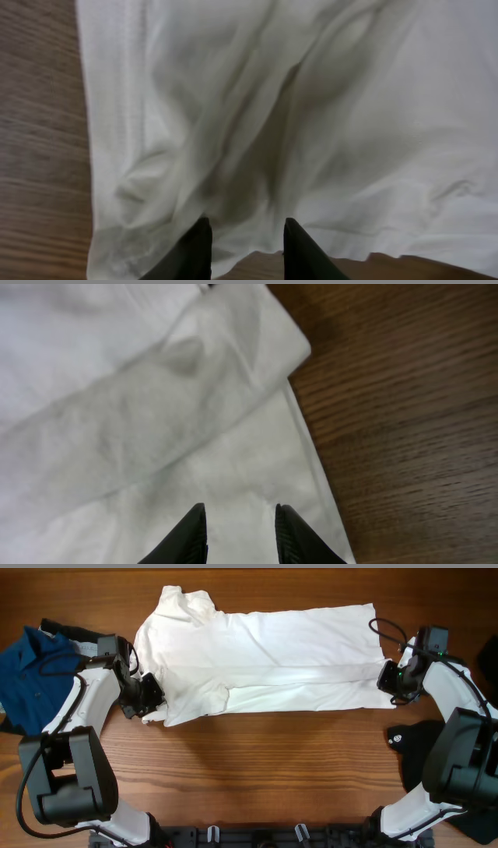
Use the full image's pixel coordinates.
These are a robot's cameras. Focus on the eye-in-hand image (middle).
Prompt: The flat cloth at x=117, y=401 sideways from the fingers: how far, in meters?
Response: 0.066 meters left.

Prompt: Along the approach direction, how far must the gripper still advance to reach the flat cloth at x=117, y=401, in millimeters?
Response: 48 millimeters.

